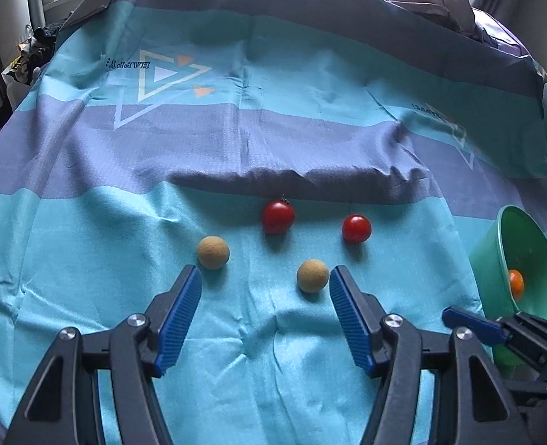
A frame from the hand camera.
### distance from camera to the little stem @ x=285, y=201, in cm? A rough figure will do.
23

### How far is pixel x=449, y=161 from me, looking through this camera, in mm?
355

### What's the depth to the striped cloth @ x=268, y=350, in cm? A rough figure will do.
17

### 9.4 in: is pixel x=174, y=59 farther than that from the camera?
Yep.

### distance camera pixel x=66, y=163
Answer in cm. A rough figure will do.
22

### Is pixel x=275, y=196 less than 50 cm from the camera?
Yep.

